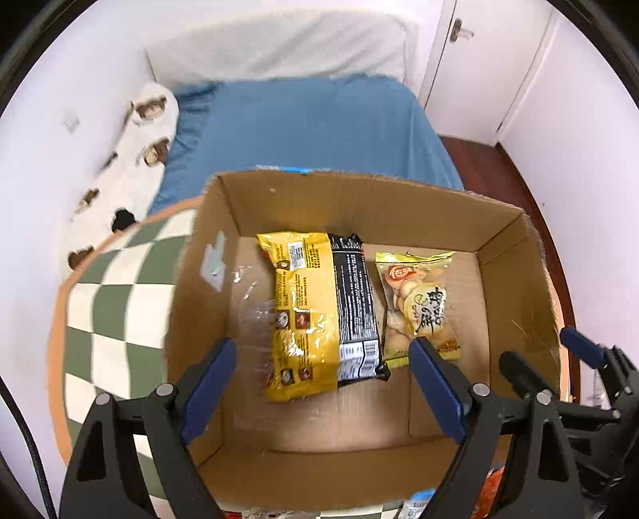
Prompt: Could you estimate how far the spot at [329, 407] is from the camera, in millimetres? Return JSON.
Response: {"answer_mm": 221}

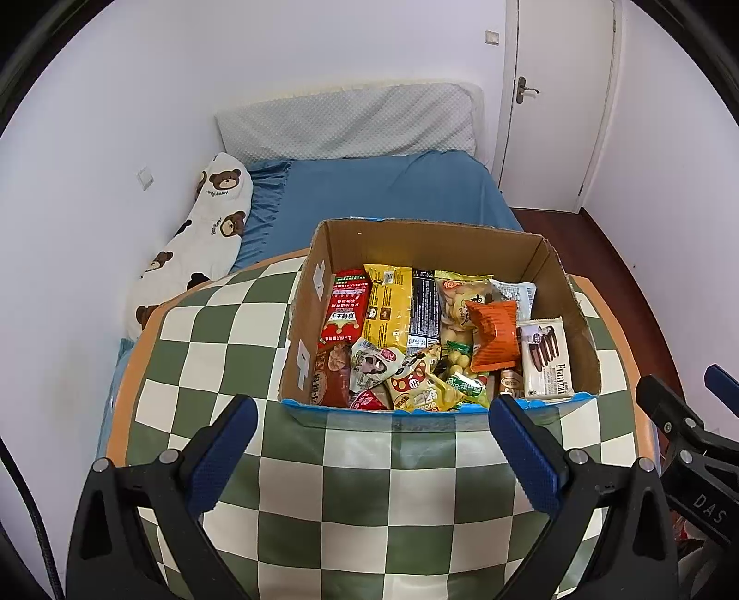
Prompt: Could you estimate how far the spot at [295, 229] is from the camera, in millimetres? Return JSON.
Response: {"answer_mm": 1120}

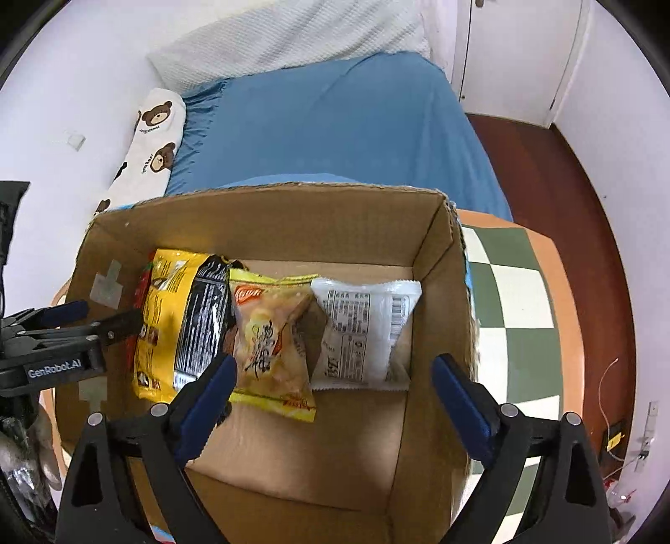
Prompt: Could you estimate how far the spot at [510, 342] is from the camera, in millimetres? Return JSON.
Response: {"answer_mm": 206}

